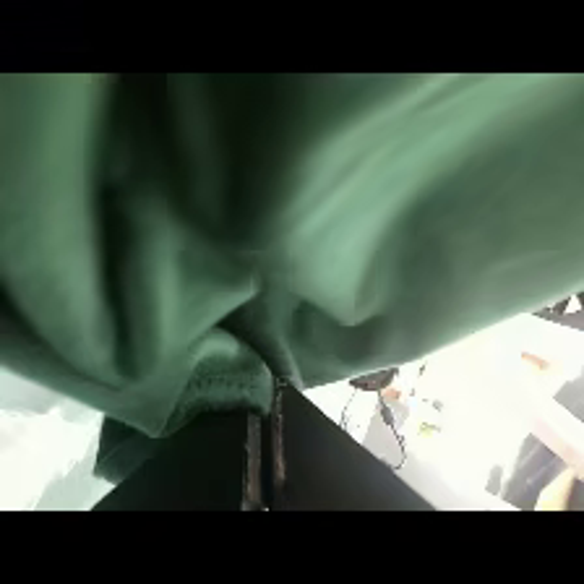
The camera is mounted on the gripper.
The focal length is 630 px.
At what distance from the camera does point x=61, y=486 appear? Give it in inches. -> 8.1 inches
the depth at point x=37, y=473? Give it in inches. -> 7.4 inches
What's the distance from my viewpoint to point x=45, y=486? Give it in inches. -> 7.6 inches
Find the depth of point x=35, y=428. Give it in inches. -> 6.8 inches
